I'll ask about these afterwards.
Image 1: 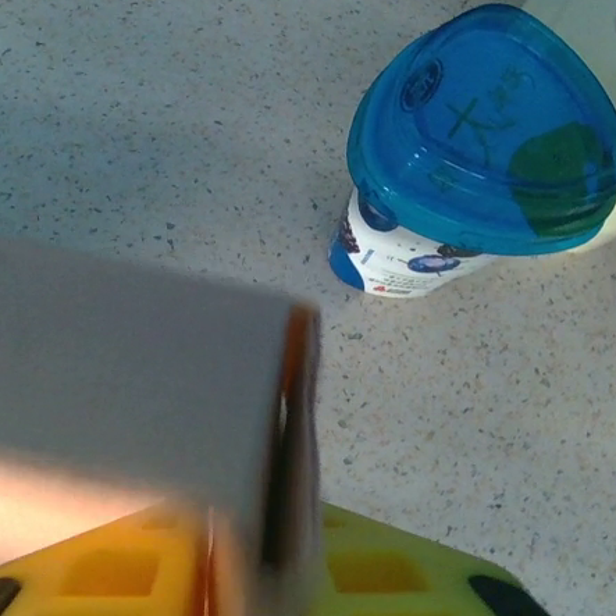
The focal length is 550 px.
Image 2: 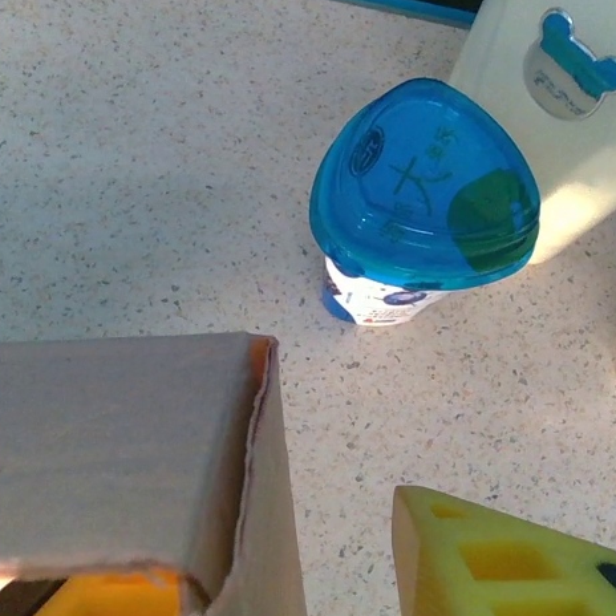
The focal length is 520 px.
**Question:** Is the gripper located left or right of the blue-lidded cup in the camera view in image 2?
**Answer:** left

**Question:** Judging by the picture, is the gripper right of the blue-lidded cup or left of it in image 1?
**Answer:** left

